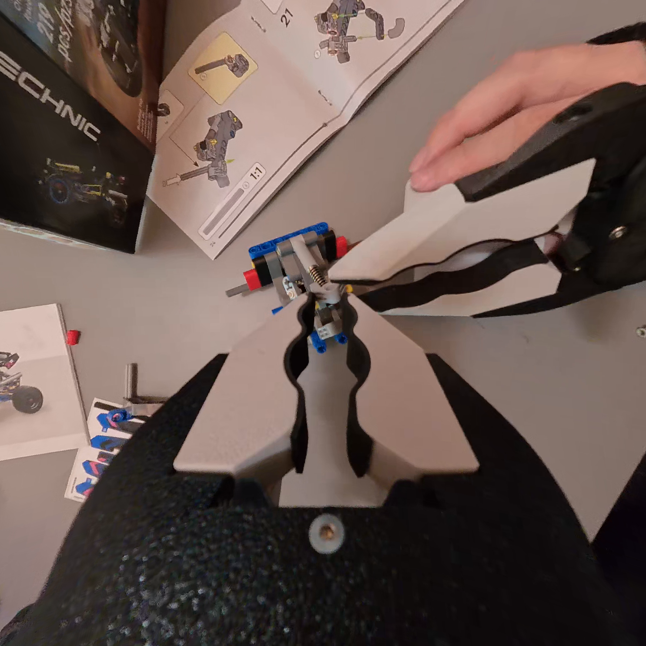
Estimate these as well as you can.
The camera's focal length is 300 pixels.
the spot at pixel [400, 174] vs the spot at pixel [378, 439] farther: spot at pixel [400, 174]
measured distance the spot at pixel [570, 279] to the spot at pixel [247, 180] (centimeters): 19.7
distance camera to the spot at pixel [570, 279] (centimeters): 13.7
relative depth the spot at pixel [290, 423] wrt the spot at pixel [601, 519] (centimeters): -16.2
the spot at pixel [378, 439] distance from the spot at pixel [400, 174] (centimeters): 20.4
